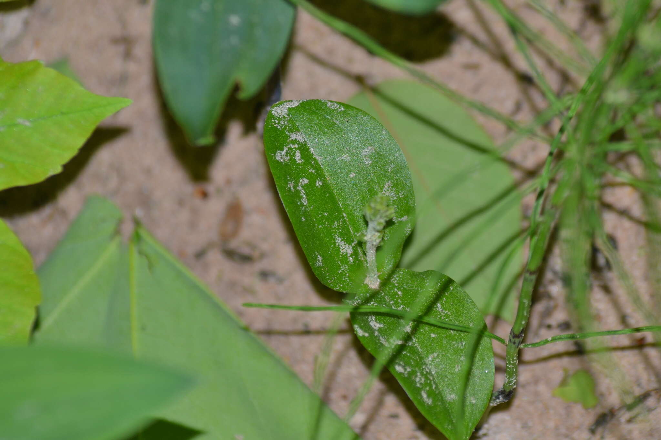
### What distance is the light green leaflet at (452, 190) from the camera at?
0.178 m or so.

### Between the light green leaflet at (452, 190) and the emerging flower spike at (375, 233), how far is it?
About 0.035 m, straight-line.

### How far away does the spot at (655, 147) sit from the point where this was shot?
Maybe 0.169 m.

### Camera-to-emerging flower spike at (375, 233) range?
It's roughly 0.150 m from the lens.

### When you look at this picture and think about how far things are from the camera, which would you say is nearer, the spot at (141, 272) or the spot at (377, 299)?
Should be the spot at (377, 299).

